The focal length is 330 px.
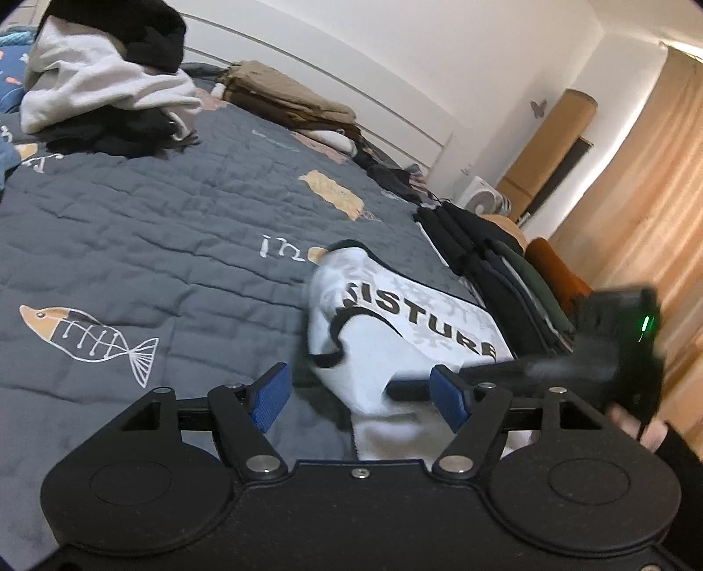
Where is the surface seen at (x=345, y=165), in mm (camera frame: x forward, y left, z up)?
(1238, 63, 492)

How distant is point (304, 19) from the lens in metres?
1.20

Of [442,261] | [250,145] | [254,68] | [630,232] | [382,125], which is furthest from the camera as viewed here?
[382,125]

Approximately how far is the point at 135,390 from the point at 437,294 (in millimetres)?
554

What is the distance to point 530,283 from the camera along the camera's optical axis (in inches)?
28.68

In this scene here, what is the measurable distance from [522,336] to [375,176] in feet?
3.02

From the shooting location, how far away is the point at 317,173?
3.059 feet

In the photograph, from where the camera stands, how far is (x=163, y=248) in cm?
33.6

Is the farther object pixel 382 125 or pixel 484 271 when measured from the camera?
pixel 382 125

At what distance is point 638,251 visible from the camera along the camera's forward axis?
1185 mm

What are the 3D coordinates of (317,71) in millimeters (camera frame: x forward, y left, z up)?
(1374, 216, 1095)

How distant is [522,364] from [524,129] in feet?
7.76

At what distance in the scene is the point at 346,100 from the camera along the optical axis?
1.51 meters

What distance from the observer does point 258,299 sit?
1.230 feet

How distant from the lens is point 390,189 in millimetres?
1304

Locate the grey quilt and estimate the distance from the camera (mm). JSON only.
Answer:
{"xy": [154, 229], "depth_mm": 343}

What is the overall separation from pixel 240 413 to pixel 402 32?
6.350ft

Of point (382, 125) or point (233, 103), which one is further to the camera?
point (382, 125)

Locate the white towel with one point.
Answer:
[378, 352]
